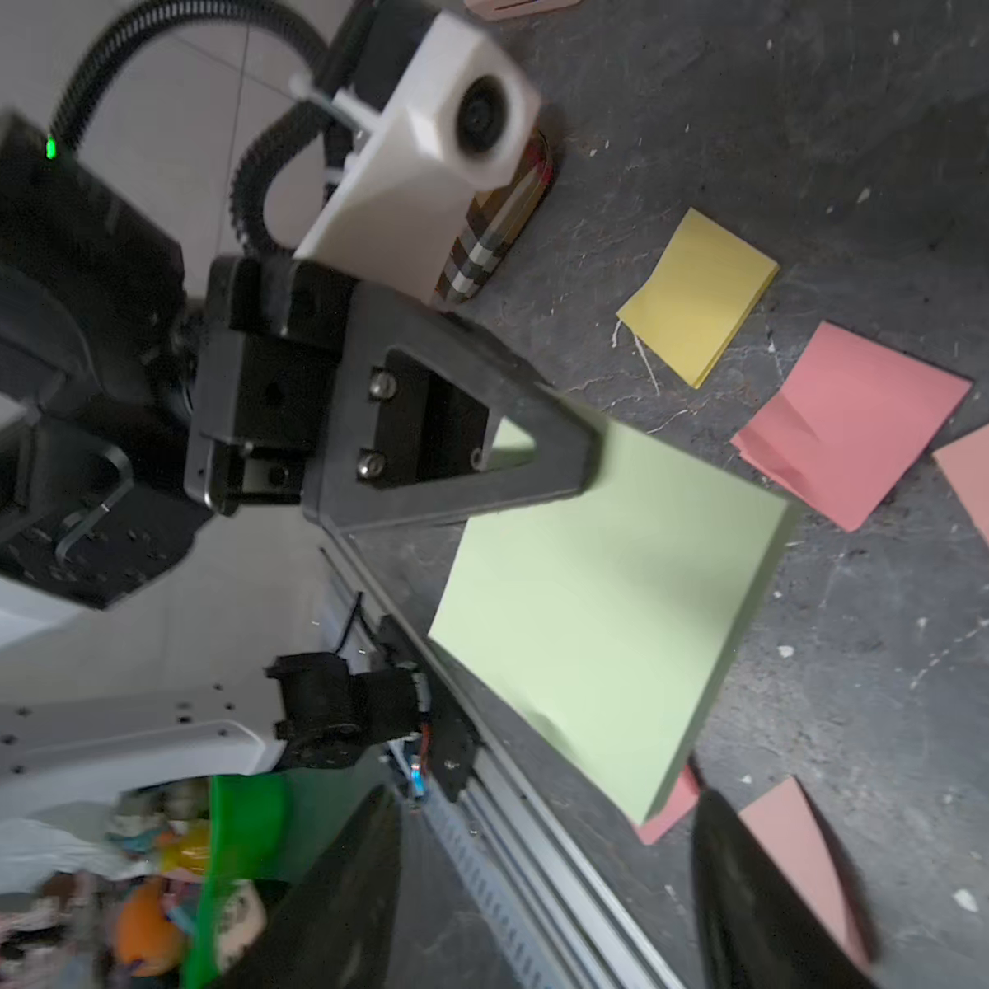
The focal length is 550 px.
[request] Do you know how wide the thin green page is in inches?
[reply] 3.1
